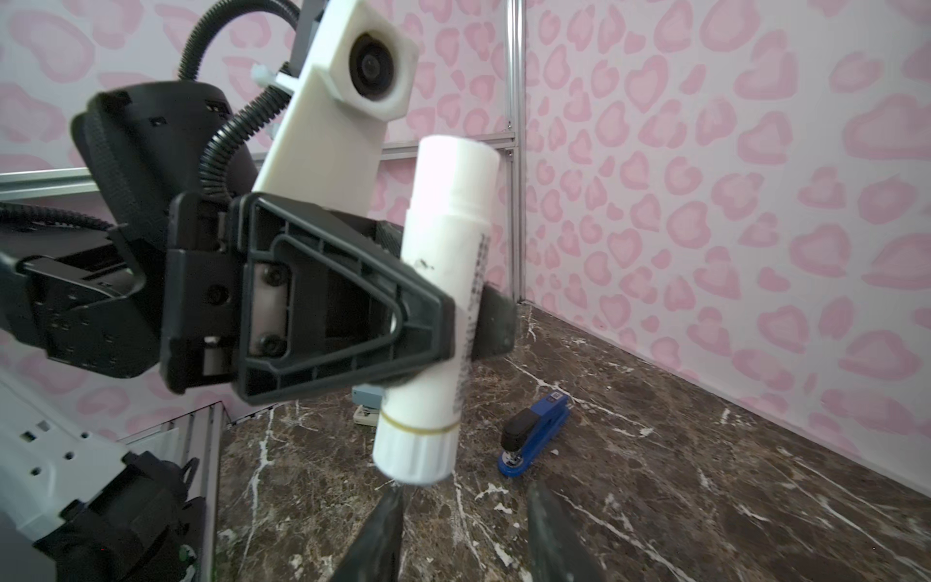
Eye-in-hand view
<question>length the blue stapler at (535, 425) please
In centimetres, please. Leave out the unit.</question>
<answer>14.2</answer>
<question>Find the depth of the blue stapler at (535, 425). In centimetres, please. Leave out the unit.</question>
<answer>45.0</answer>
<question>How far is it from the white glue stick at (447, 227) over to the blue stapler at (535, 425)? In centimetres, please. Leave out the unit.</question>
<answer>42.3</answer>
